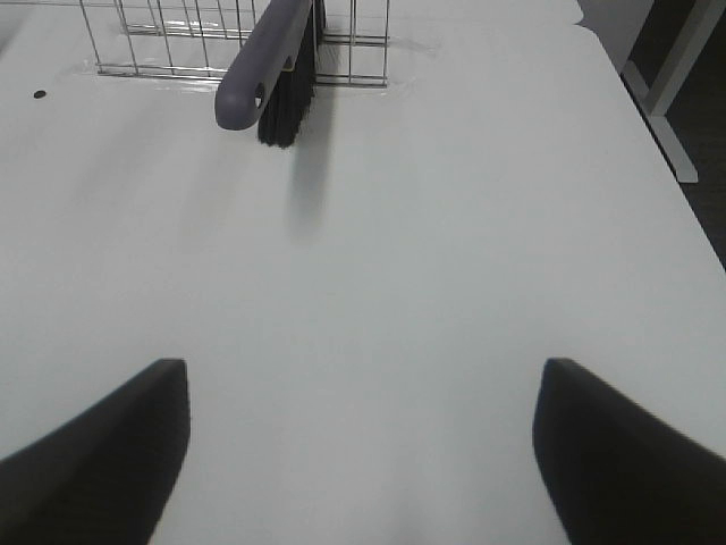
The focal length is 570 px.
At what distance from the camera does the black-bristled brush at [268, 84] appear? Roughly 38.2 centimetres from the viewpoint.
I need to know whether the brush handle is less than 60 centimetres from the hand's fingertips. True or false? true
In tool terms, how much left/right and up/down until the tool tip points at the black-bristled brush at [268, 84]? Move the gripper 5.8 centimetres to the left and 4.1 centimetres up.
